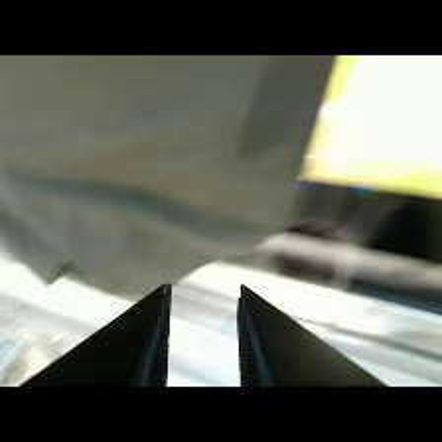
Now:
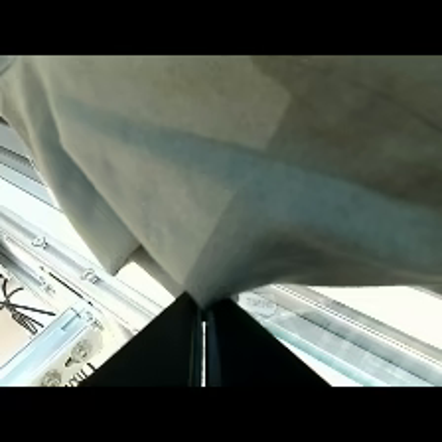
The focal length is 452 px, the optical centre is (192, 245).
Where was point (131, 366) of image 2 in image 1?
on the gripper
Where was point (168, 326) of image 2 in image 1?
on the gripper
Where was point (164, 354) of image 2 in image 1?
on the gripper
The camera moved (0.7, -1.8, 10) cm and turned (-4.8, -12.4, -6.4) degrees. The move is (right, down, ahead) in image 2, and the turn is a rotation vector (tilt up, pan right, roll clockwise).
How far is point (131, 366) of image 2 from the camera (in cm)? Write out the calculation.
Match in image 1: it moves with the camera, so can't triangulate
Depth by eye ≈ 10.3 cm
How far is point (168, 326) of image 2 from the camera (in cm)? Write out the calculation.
Match in image 1: it moves with the camera, so can't triangulate
Depth by eye ≈ 12.3 cm
